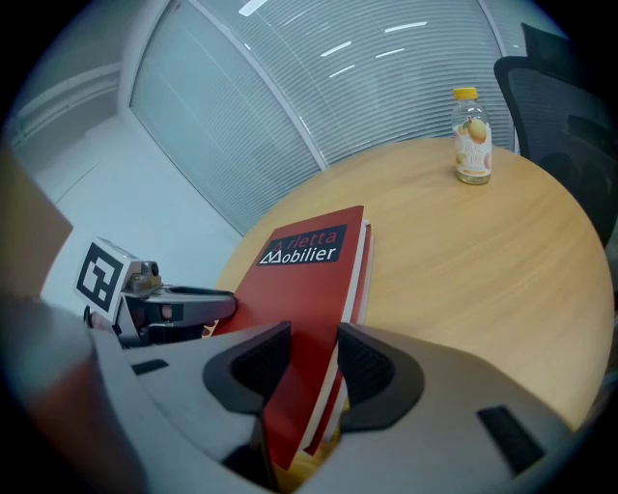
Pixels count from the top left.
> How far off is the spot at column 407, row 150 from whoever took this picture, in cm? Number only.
39.5
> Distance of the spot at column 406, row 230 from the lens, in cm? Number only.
20.3
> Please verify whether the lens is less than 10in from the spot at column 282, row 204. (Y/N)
N
